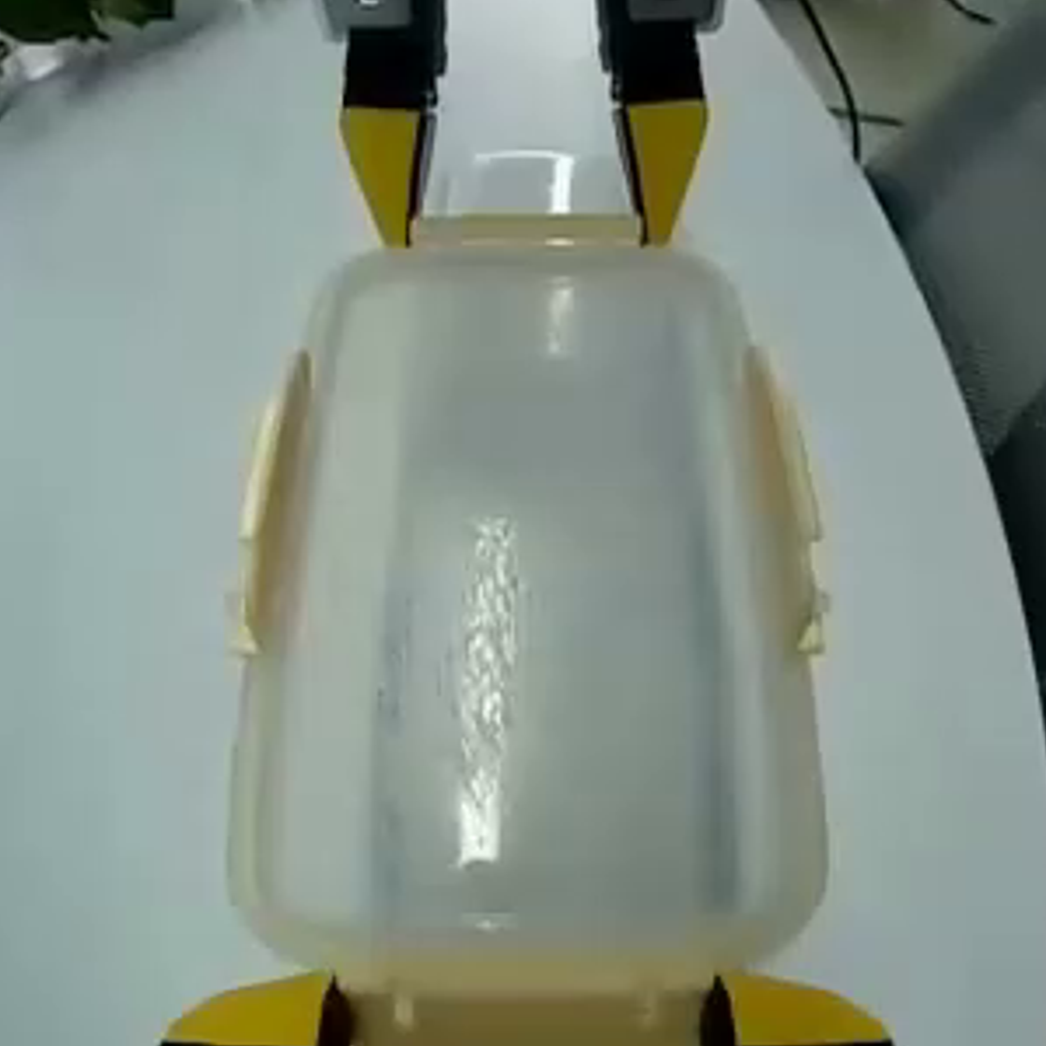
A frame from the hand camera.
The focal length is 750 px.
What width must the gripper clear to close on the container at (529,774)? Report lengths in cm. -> 11.0 centimetres
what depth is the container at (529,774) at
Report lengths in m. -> 0.132 metres
